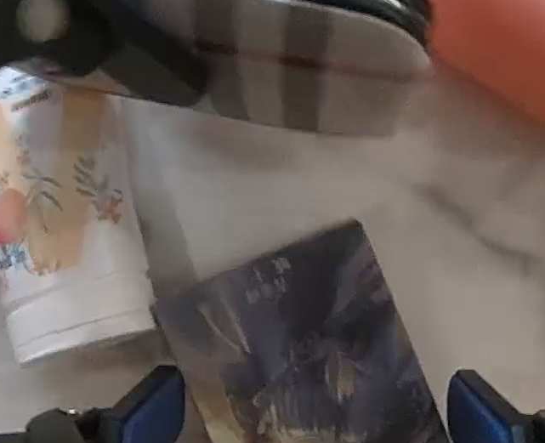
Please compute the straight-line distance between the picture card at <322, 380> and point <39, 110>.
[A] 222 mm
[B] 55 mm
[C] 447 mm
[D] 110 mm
[D] 110 mm
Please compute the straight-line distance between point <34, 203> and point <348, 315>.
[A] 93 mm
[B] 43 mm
[A] 93 mm
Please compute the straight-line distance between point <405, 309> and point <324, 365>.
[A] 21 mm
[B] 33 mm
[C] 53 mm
[B] 33 mm
